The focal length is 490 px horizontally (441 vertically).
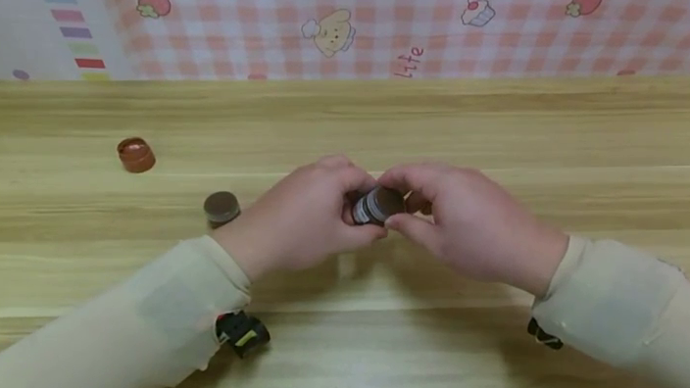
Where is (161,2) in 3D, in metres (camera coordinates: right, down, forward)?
(-0.216, -0.250, 0.554)

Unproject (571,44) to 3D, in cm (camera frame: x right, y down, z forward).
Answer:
(29.3, -21.4, 60.1)

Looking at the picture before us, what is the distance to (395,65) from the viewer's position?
0.637 meters

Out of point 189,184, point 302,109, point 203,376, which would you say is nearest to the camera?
point 203,376

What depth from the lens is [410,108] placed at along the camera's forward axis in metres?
0.625

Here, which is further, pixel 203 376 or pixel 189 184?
pixel 189 184

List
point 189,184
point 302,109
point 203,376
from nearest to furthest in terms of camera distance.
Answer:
1. point 203,376
2. point 189,184
3. point 302,109

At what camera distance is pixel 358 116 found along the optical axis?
2.030 feet

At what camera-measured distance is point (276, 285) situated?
48.0cm

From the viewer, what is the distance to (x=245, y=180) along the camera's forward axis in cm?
55.8

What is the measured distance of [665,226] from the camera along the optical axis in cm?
48.5

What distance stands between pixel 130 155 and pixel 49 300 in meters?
0.175

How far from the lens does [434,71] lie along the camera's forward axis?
64.2cm

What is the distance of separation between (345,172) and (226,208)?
153mm

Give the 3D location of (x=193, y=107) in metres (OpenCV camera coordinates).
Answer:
(-0.197, -0.125, 0.633)

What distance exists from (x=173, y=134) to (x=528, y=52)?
0.468 metres

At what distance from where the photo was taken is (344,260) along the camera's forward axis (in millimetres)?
495

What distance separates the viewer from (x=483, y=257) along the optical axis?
1.115 ft

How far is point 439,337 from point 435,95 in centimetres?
34.3

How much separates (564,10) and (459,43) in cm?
13.0

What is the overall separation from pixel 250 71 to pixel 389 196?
33.6 centimetres
